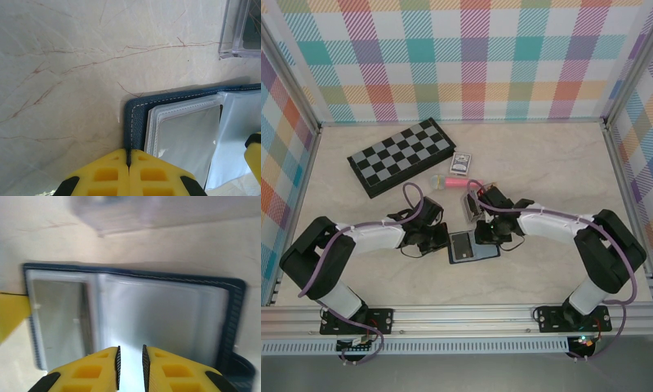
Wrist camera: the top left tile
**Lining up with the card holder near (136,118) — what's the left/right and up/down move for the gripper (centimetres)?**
right by 0.4; up by 2.4

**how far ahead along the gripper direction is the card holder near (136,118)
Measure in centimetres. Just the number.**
0.6

